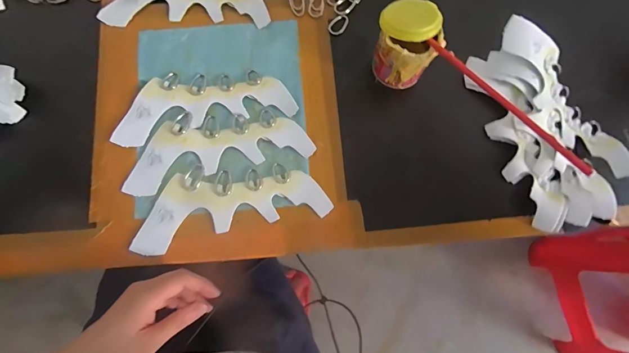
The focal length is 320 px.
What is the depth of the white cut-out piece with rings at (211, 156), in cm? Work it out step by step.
Endpoints: (121, 188), (312, 141)
Real span ≈ 23.7 cm
Span in the image = √((312 − 121)² + (188 − 141)²) = 197 px
Depth = focal length × real span ÷ span in the image = 320 × 23.7 ÷ 197 = 38.5 cm
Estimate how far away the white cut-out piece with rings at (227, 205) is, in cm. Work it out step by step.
Endpoints: (128, 248), (331, 201)
Real span ≈ 24.1 cm
Span in the image = √((331 − 128)² + (248 − 201)²) = 208 px
Depth = focal length × real span ÷ span in the image = 320 × 24.1 ÷ 208 = 37.1 cm
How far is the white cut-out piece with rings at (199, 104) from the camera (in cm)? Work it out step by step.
Endpoints: (109, 140), (296, 103)
Real span ≈ 23.8 cm
Span in the image = √((296 − 109)² + (140 − 103)²) = 191 px
Depth = focal length × real span ÷ span in the image = 320 × 23.8 ÷ 191 = 39.9 cm
